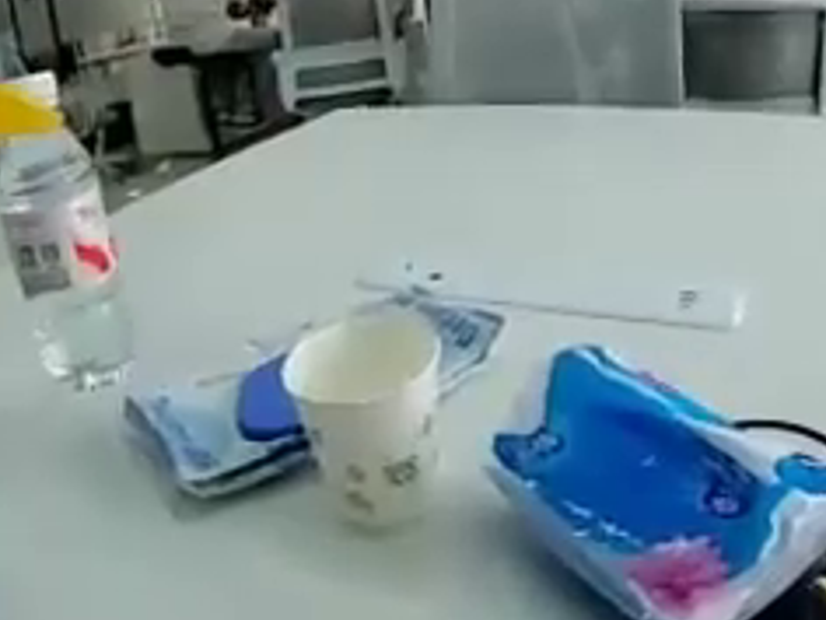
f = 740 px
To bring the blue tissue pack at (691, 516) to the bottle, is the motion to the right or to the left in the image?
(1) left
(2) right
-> 1
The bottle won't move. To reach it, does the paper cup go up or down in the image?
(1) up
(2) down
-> 1
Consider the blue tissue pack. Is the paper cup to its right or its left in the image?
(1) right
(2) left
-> 2
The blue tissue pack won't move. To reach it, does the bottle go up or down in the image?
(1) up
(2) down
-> 2
